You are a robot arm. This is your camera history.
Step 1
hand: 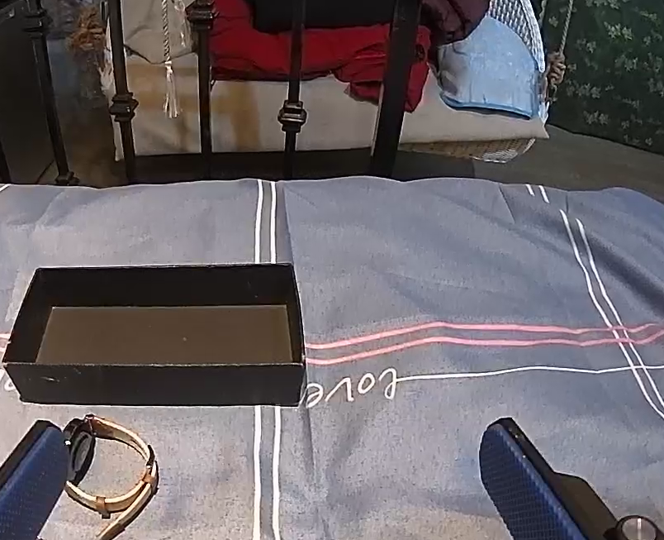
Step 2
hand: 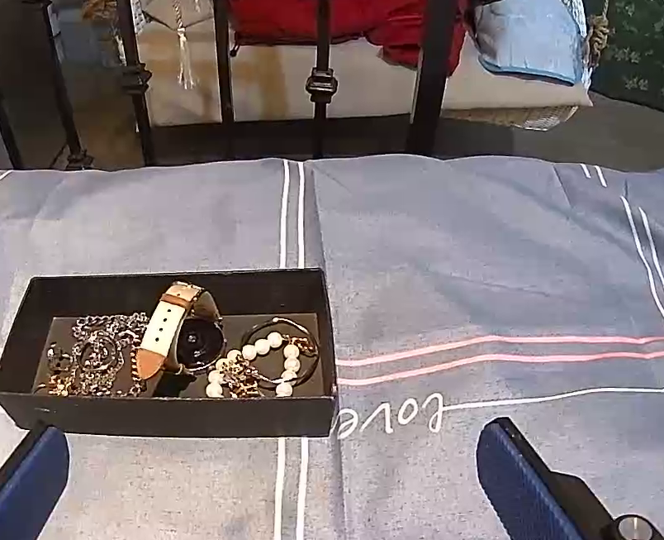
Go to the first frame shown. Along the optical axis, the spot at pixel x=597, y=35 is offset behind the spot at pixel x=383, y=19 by 572 mm.
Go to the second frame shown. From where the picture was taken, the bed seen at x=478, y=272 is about 361 mm away.
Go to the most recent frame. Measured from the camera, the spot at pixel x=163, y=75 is 1000 mm away.
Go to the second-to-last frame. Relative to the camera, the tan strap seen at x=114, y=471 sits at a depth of 273 mm.
